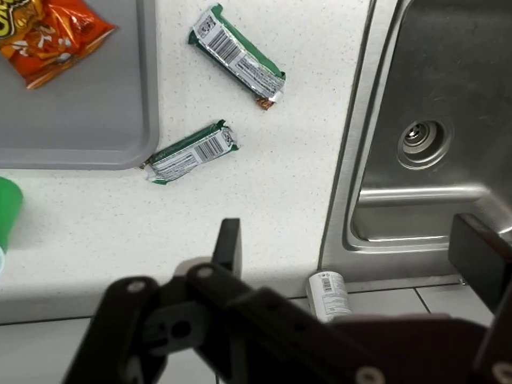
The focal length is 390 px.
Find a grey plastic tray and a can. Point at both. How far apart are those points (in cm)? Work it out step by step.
Grey plastic tray: at (76, 124), depth ≈ 47.8 cm
Can: at (327, 292), depth ≈ 66.5 cm
Gap in the image plane ≈ 42.2 cm
Depth gap = 66.5 − 47.8 = 18.7 cm
Straight-line distance = √(gap in the image plane² + depth gap²) = √(42.2² + 18.7²) = 46.2 cm
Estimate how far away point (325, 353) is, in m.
0.075
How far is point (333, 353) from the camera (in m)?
0.075
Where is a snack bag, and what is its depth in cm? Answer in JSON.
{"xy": [49, 31], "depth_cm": 37.6}
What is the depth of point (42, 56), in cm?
39.6
